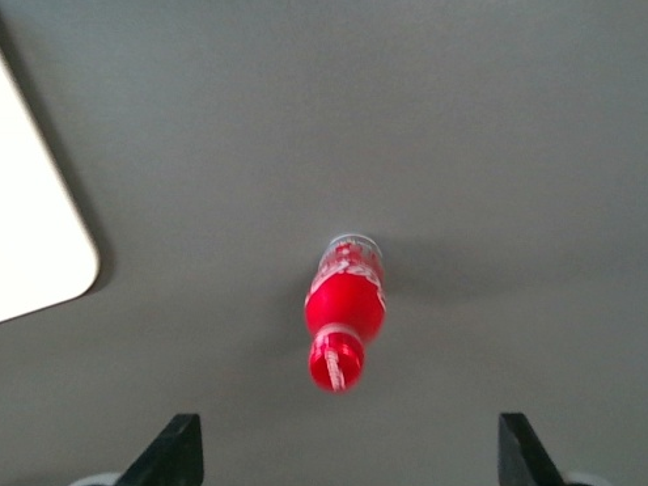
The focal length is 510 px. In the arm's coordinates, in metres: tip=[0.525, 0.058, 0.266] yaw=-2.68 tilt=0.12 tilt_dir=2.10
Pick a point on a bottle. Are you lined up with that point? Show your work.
Bottle: at (346, 300)
Spot straight below the gripper: (359, 268)
Gap right in the picture: about -0.006 m
Gap up in the picture: about -0.008 m
Picture right, in the arm's axes = (cos(yaw), sin(yaw)) = (cos(-2.68), sin(-2.68)) = (-0.895, -0.445)
Picture up, in the arm's axes = (-sin(yaw), cos(yaw)) = (0.445, -0.895)
Move = gap right * picture right + gap up * picture up = -0.006 * (-0.895, -0.445) + (-0.008) * (0.445, -0.895) = (0.002, 0.010) m
Target = tip + move = (0.525, 0.058) + (0.002, 0.010) = (0.527, 0.068) m
Length of the move = sqrt(0.002^2 + 0.010^2) = 0.010 m
Lined up (within 0.02 m)? 0.010 < 0.02, so yes
